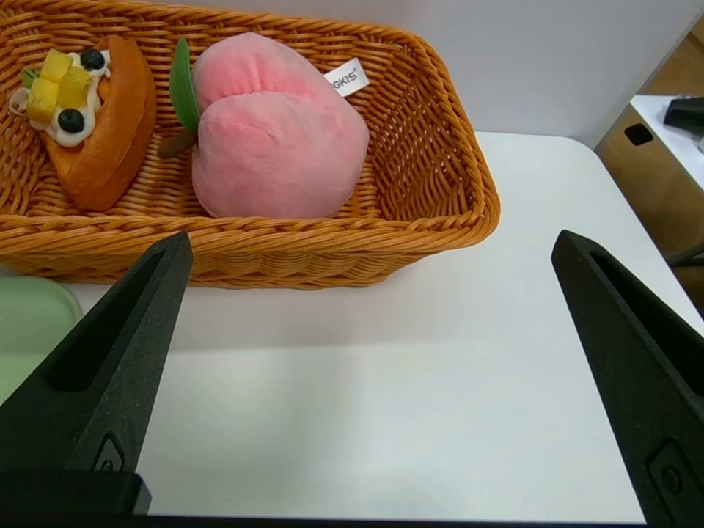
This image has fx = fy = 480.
Input: The orange-tan woven wicker basket located at column 267, row 248 further away than the spot at column 445, row 444?
1) Yes 2) No
Output: 2) No
Input: Tell me the distance from the camera to the spot at column 515, row 204.
1) 8.1 cm 2) 39.4 cm 3) 13.8 cm 4) 23.3 cm
Output: 2) 39.4 cm
Input: Going by depth from the camera, is the spot at column 290, row 298 the nearer one relative to the spot at column 582, row 228?
1) No 2) Yes
Output: 2) Yes
Input: Is it more than 42 cm from the camera to the spot at column 266, row 215?
1) Yes 2) No
Output: 2) No
Input: Could you tell me how far apart the orange-tan woven wicker basket located at column 267, row 248 and the spot at column 45, row 287 really are?
1) 22.7 cm 2) 14.2 cm
Output: 2) 14.2 cm
